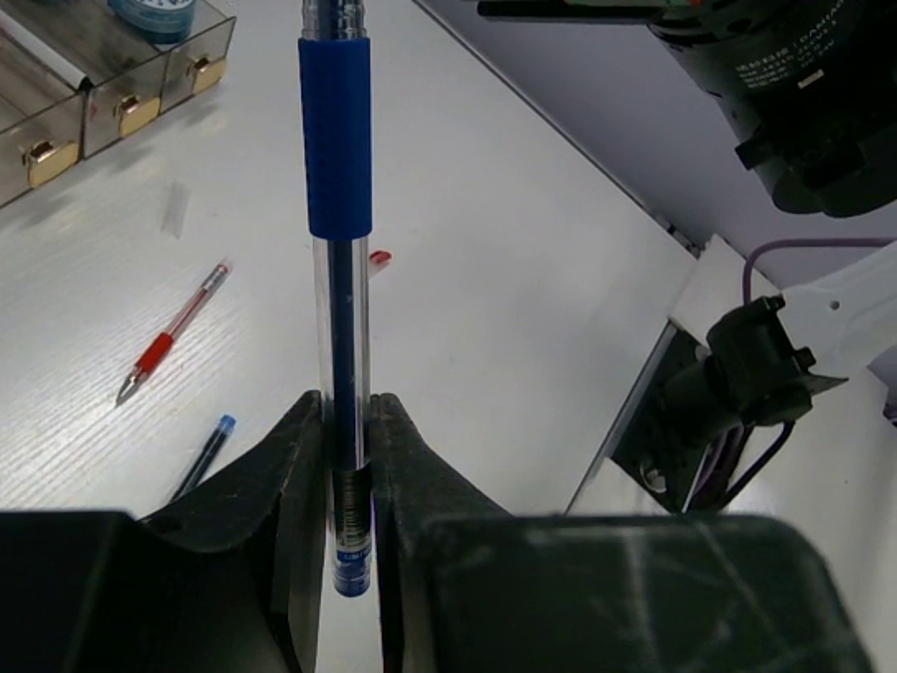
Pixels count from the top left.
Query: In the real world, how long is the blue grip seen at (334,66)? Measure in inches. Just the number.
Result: 1.1
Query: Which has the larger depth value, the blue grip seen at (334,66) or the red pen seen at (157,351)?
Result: red pen
